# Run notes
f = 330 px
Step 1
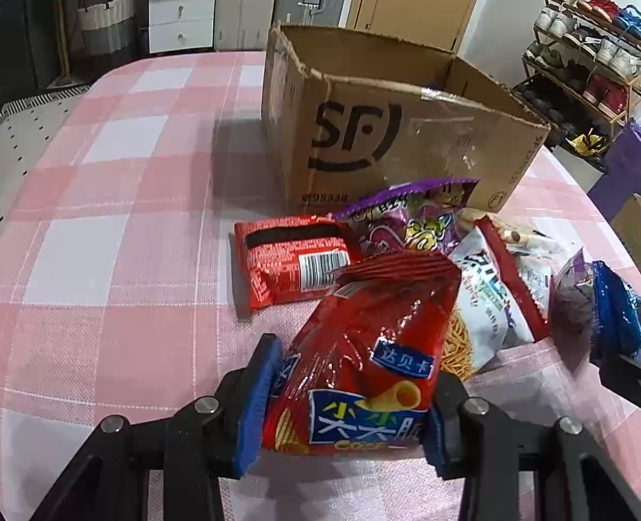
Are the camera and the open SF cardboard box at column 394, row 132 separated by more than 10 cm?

Yes

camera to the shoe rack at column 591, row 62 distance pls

About 138.5 cm

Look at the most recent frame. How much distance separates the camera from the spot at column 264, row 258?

About 19.1 cm

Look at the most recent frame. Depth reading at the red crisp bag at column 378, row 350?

About 8.7 cm

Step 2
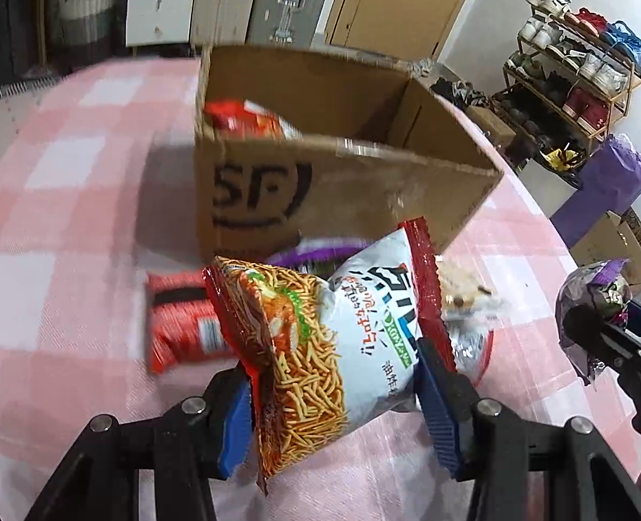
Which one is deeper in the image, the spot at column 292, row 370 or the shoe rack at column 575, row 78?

The shoe rack at column 575, row 78

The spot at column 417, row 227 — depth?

About 12.6 cm

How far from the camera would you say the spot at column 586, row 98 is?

About 142.3 cm

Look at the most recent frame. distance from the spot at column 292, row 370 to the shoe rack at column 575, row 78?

About 263.0 cm

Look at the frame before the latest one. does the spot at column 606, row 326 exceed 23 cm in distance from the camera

No

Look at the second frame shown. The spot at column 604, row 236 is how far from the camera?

About 134.3 cm

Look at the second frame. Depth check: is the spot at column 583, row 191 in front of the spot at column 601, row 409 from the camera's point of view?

No

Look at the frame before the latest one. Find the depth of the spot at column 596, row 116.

About 153.9 cm

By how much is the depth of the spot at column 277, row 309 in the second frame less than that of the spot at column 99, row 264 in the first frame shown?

9.9 cm

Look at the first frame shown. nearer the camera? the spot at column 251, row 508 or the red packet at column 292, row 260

The spot at column 251, row 508

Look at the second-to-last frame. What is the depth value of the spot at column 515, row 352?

About 20.1 cm

